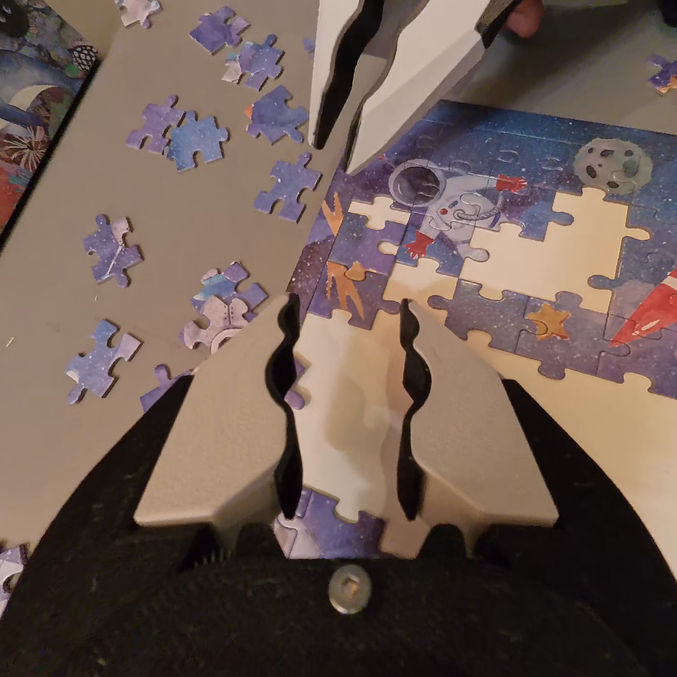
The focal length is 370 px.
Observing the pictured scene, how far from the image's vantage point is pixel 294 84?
21.7cm

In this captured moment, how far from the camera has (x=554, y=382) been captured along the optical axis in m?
0.147

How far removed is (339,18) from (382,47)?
45 mm

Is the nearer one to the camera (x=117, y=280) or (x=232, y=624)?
(x=232, y=624)

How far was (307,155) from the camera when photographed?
0.199 meters

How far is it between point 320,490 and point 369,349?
0.063 meters

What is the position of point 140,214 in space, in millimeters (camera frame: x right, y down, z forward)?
(-109, -69, 210)

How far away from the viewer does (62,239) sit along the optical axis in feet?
0.702

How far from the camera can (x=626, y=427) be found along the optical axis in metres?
0.137

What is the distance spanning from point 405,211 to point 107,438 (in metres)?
0.178

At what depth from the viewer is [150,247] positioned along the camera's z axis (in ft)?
0.665

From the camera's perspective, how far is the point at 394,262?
174mm

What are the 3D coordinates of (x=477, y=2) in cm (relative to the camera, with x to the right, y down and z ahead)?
(4.4, -10.5, 11.2)

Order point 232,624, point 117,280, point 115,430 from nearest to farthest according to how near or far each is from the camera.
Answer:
point 232,624, point 115,430, point 117,280

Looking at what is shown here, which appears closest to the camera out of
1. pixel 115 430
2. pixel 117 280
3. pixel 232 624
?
pixel 232 624

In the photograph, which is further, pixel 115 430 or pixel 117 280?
pixel 117 280

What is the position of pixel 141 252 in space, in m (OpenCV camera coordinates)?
(-0.105, -0.046, 0.203)

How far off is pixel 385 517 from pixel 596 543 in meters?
0.098

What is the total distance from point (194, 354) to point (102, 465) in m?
0.110

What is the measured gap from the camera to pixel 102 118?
0.771 feet

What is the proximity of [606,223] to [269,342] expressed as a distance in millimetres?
160

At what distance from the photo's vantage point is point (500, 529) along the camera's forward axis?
0.199 ft
